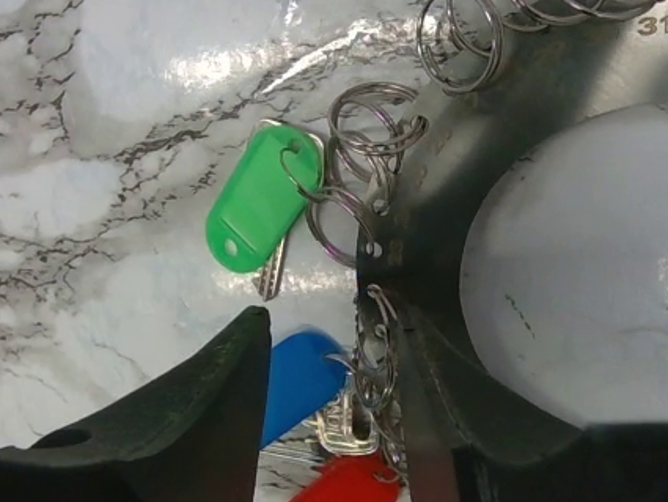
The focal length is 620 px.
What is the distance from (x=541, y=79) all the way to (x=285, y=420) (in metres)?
0.113

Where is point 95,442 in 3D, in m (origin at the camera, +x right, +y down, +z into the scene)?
(-0.027, 0.022, 0.071)

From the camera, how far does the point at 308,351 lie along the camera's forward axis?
0.589 feet

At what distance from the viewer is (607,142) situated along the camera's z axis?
137mm

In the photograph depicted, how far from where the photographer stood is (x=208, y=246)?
18.5 cm

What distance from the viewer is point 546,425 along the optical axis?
76mm

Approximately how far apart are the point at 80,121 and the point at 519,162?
0.132 metres

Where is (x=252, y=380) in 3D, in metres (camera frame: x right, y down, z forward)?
(-0.016, 0.025, 0.120)

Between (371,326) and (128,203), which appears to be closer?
(371,326)

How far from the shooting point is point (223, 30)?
0.539 ft

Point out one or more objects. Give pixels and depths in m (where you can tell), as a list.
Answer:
- tabletop [40,46]: 0.189 m
- keyring [557,63]
- keys [261,194]: 0.171 m

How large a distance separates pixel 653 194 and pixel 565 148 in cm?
2.2

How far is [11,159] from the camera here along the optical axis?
0.683ft

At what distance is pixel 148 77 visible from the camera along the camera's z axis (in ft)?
0.584

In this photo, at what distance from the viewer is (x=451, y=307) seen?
162 mm

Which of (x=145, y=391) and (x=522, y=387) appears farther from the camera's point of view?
(x=522, y=387)

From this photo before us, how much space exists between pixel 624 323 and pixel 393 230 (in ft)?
0.201
